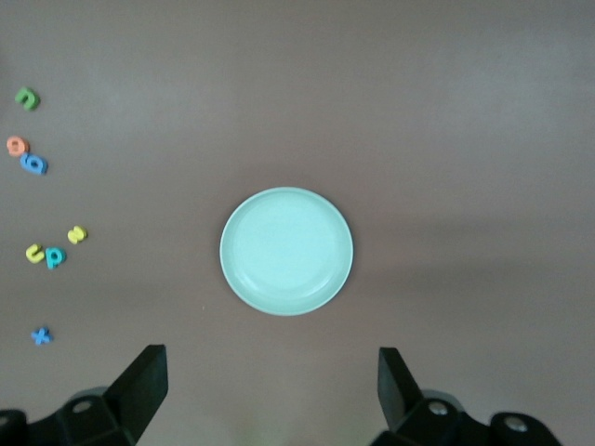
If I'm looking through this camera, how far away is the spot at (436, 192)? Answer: 544 mm
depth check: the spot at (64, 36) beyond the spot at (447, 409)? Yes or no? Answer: yes
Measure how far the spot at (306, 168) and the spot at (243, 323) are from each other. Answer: 272 mm
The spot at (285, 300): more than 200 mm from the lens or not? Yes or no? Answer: yes
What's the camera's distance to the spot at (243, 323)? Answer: 590 mm
